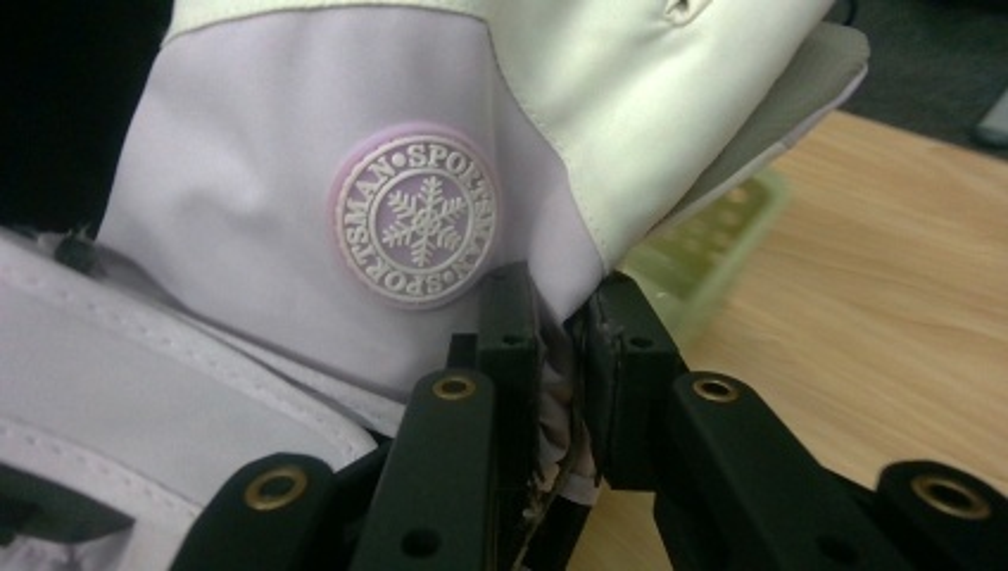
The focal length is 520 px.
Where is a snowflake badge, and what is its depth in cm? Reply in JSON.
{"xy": [412, 220], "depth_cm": 8.6}
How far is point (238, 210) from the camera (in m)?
0.084
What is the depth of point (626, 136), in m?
0.089
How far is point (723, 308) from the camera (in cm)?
28.4
